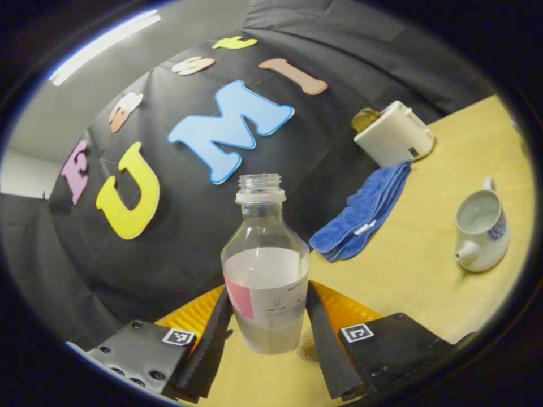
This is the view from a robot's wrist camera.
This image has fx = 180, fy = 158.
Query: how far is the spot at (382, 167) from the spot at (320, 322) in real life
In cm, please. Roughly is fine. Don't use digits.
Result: sixty centimetres
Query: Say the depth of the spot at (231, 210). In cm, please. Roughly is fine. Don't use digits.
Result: fifty-one centimetres
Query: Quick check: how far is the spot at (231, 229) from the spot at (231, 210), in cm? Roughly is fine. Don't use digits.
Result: six centimetres
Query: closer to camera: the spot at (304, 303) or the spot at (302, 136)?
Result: the spot at (304, 303)
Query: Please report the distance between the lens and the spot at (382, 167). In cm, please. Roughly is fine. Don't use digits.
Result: fifty-one centimetres
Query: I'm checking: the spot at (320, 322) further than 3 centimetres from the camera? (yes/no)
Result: yes
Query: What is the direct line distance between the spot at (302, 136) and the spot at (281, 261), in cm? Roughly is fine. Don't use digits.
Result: fifty-two centimetres
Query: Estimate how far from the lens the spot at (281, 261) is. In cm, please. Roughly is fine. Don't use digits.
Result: ten centimetres
